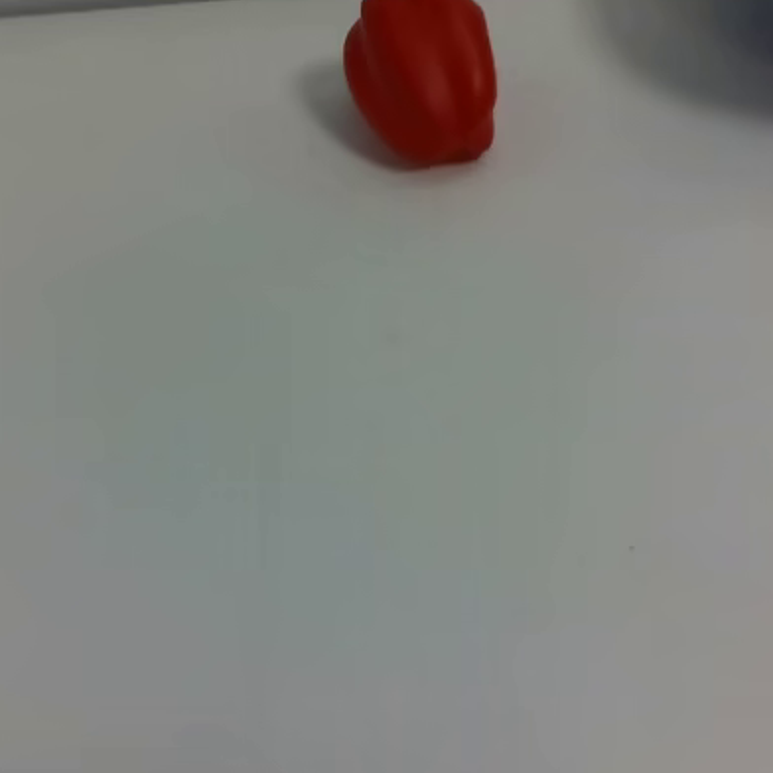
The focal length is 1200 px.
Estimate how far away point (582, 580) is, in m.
0.406
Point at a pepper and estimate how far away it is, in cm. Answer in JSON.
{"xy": [421, 71], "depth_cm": 53.2}
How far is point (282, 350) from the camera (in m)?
0.488
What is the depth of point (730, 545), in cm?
41.3
